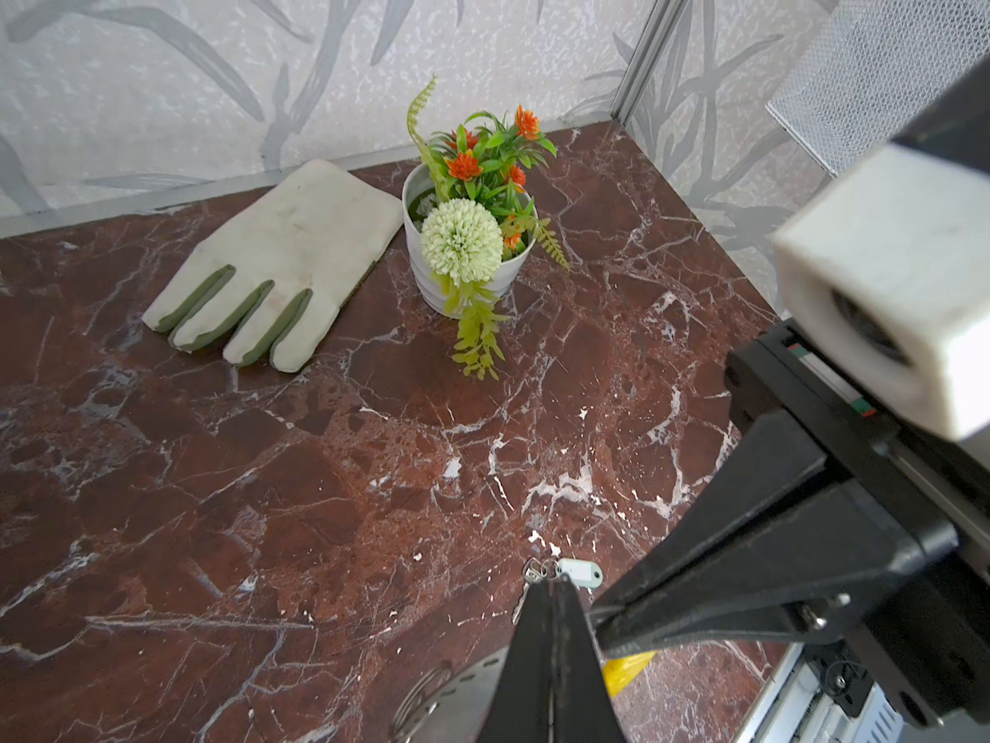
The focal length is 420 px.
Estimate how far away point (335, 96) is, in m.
0.488
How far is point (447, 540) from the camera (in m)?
0.378
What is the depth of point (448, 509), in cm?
39.0
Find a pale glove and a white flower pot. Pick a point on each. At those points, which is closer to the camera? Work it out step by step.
Pale glove: pixel (283, 257), depth ≈ 42.6 cm
White flower pot: pixel (468, 257), depth ≈ 32.5 cm
Comparison: 32.5 < 42.6
Answer: white flower pot
